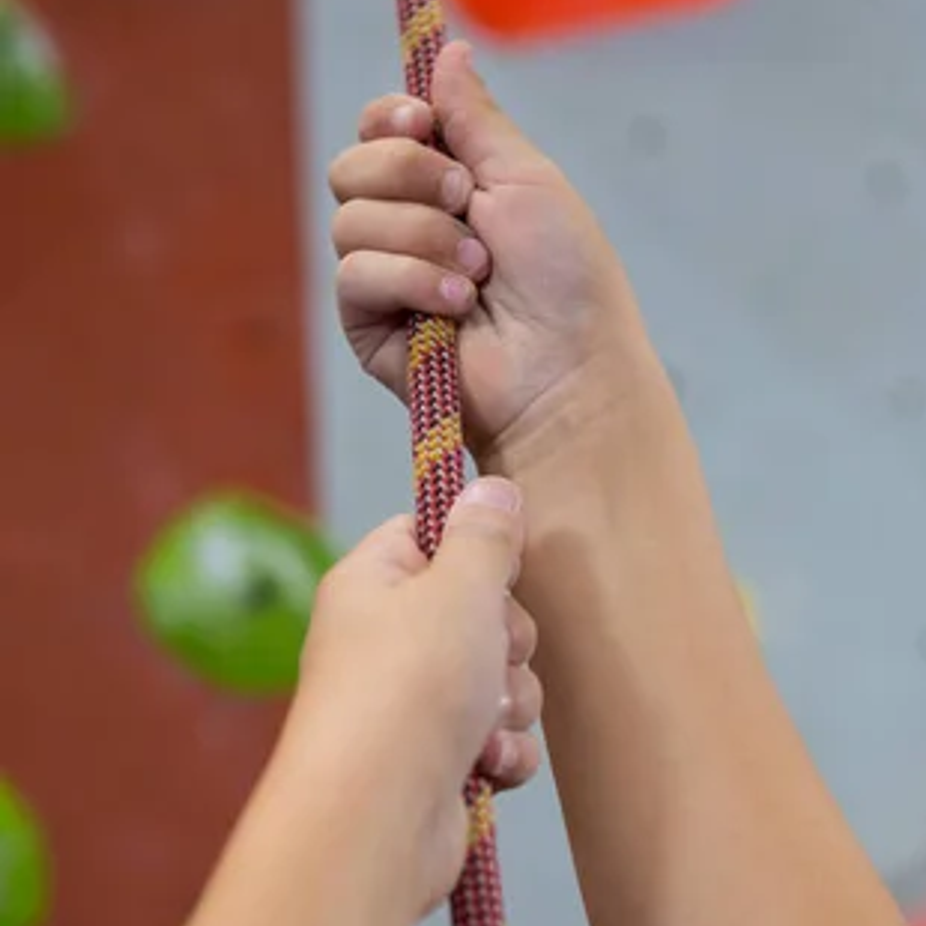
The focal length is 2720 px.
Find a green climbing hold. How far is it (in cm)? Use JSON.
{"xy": [234, 589], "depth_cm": 192.8}
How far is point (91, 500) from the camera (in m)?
2.012
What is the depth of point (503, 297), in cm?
129.3
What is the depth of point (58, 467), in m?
2.024
